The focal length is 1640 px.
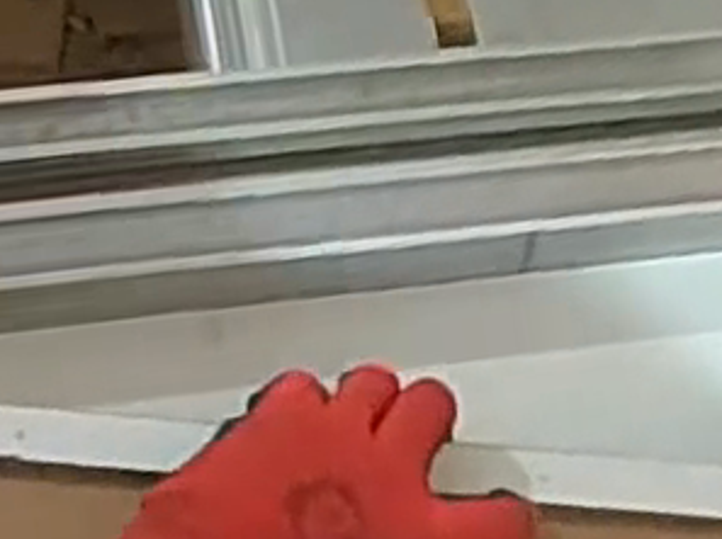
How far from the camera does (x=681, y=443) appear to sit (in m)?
0.699

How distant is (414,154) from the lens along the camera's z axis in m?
0.696

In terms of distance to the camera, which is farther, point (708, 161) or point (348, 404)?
point (708, 161)

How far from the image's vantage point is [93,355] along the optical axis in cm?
67.5

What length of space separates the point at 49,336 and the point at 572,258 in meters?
0.224

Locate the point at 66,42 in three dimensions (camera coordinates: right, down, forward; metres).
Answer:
(-0.318, -0.246, 1.763)

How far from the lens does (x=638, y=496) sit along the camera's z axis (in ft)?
2.123

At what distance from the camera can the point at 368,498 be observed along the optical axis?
23.21 inches

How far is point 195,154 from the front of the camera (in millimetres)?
680

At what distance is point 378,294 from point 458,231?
43mm

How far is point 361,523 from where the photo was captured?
1.921 feet

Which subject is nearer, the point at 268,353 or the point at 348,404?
the point at 348,404

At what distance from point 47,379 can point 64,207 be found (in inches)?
2.82

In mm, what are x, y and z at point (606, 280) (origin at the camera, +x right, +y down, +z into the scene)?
(104, 5, 707)

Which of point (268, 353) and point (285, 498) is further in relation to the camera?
point (268, 353)

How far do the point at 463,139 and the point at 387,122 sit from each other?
3.3 cm

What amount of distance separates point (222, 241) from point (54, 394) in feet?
0.309

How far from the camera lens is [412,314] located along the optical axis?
702 millimetres

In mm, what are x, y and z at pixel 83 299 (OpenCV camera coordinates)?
(-115, 13, 672)

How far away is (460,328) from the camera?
27.72 inches

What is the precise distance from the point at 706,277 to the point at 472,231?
0.102m
